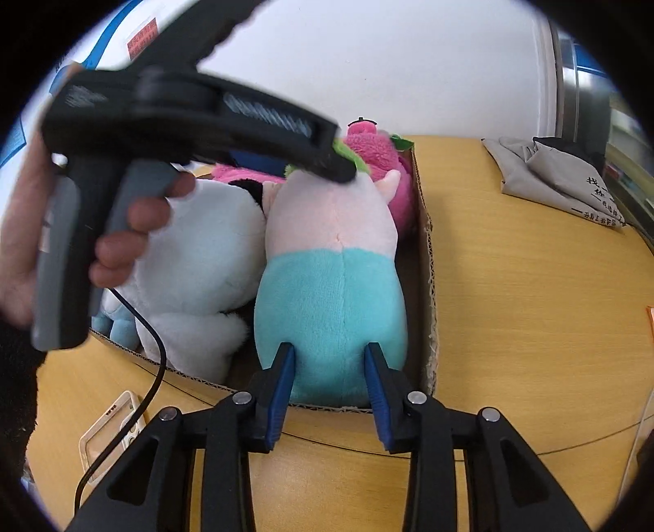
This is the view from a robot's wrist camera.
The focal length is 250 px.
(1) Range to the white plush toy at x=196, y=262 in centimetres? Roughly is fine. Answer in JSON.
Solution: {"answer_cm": 16}
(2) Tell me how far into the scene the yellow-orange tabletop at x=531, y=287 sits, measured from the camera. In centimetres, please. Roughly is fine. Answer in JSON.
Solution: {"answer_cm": 21}
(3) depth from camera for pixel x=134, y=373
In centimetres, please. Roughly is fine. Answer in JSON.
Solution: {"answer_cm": 22}
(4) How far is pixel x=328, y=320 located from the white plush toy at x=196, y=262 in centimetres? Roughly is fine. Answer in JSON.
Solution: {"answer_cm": 11}
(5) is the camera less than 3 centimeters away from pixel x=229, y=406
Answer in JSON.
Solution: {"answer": false}
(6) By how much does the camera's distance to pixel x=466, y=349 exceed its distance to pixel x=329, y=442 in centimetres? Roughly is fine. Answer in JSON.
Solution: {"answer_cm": 3}
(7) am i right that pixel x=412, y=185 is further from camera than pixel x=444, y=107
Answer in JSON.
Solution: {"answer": false}
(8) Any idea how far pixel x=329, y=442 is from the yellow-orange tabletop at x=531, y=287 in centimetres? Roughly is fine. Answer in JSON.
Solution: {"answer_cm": 25}
